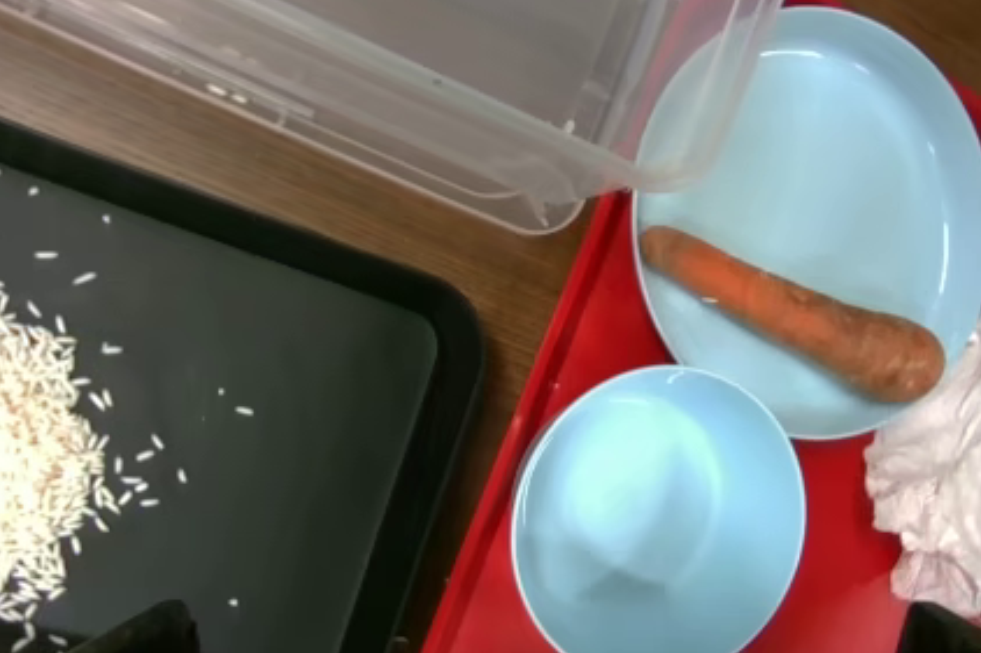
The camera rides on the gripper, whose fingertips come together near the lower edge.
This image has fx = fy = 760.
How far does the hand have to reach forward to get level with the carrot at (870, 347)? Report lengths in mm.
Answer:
218 millimeters ahead.
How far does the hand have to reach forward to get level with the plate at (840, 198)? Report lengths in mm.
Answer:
275 millimeters ahead.
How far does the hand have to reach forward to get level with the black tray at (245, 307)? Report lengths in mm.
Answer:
186 millimeters ahead.
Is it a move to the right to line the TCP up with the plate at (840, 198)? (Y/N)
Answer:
Y
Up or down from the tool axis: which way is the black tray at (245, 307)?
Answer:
Move down.
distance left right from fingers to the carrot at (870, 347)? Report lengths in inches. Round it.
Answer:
Estimate: 5 inches right.
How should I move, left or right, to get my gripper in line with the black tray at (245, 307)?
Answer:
Going by the photo, left.
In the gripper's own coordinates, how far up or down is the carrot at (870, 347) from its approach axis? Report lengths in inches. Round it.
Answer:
It's 2 inches down.
